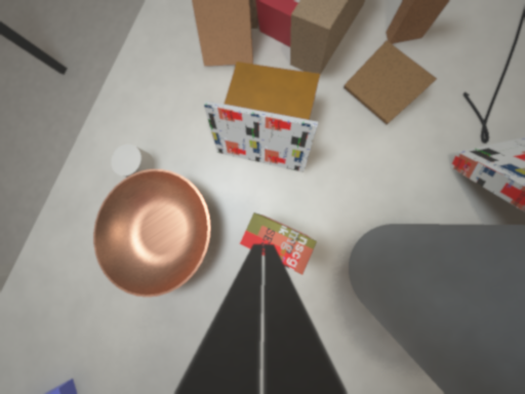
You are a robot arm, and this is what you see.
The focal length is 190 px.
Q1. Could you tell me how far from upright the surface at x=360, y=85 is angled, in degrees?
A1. Around 74°

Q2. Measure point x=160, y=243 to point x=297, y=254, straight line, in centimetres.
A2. Around 23.0 cm

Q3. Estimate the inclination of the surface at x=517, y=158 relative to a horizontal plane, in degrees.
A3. Around 43°

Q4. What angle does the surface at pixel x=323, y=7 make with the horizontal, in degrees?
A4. Around 0°

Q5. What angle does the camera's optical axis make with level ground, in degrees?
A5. Around 80°

